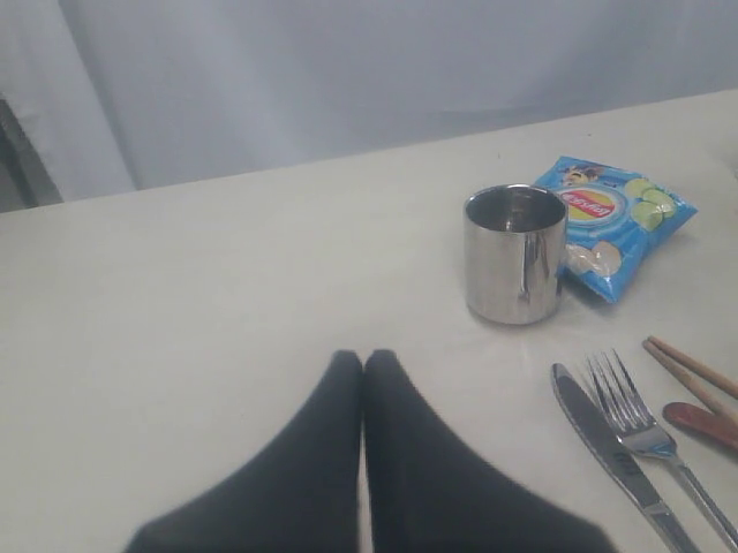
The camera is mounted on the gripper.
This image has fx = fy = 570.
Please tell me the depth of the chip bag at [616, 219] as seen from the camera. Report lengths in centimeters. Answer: 40.2 centimeters
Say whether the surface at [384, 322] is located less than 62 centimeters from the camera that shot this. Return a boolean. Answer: true
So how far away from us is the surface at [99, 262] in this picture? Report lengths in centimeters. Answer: 52.5 centimeters
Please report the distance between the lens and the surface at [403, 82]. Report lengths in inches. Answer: 35.8 inches
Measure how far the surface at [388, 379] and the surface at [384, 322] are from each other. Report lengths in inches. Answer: 12.0 inches
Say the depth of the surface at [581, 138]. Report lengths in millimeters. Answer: 635 millimeters
